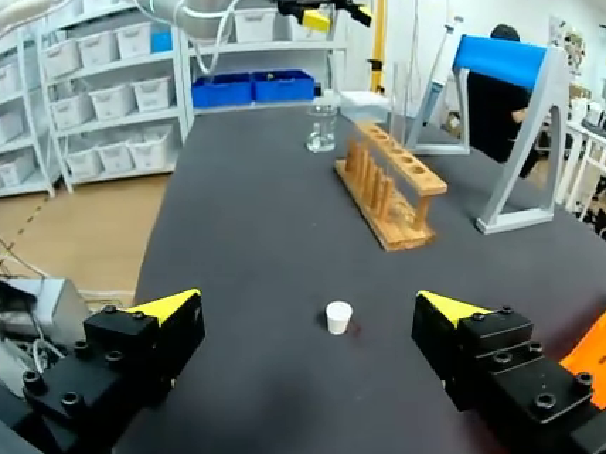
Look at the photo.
Q1. The spot at pixel 463,422 closer than 9 cm to the lens?
A1. nope

Q2. How far back from the lens is the stopper seen at 336,316? Tell me briefly.
A2. 24.7 cm.

Q3. Estimate depth: the spot at pixel 123,234. Tell me briefly.
A3. Around 157.3 cm.

Q4. The spot at pixel 57,120 or the spot at pixel 407,50: which one is farther away from the camera? Tell me briefly.
A4. the spot at pixel 407,50

Q5. Checking: how far is the spot at pixel 57,171 from my camera right now? Tell me briefly.
A5. The camera is 194.9 cm from the spot at pixel 57,171.

